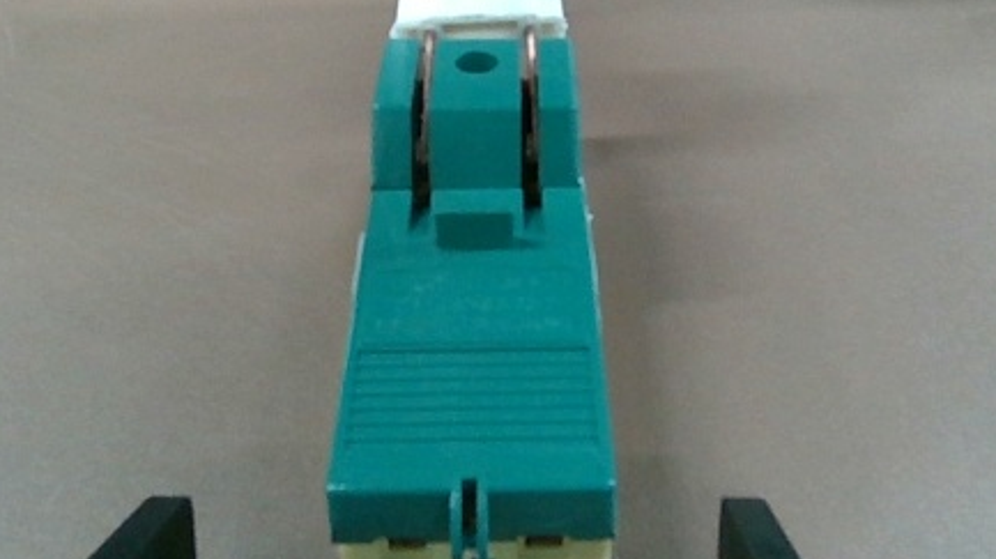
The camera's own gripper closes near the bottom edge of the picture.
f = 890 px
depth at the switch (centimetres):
15.3
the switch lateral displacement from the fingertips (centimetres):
0.3 to the right
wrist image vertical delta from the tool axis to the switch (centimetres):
4.5 up
